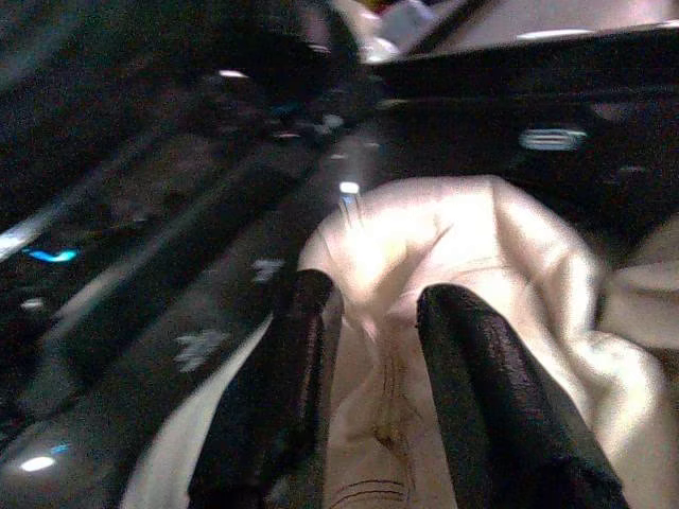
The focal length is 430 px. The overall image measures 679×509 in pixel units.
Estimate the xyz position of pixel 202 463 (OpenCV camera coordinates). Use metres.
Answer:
(-0.019, 0.029, 0.059)

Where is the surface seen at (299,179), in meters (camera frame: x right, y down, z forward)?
(-0.035, -0.059, 0.344)

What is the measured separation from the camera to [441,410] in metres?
0.078

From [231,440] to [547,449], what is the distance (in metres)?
0.043

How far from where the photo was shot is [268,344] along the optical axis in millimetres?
73

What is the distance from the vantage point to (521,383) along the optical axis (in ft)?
0.213

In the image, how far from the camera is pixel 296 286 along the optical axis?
88 mm

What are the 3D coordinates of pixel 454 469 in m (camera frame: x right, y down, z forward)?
(0.018, 0.035, 0.071)

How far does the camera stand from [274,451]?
5.9cm

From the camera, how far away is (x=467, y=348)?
73mm

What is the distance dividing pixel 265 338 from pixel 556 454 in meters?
0.047

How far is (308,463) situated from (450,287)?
0.049m

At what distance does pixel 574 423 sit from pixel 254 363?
4.8 cm

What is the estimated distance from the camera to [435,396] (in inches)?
3.34

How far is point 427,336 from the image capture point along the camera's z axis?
0.308 feet

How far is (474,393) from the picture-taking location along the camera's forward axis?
6.7cm

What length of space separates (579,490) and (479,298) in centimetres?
3.8
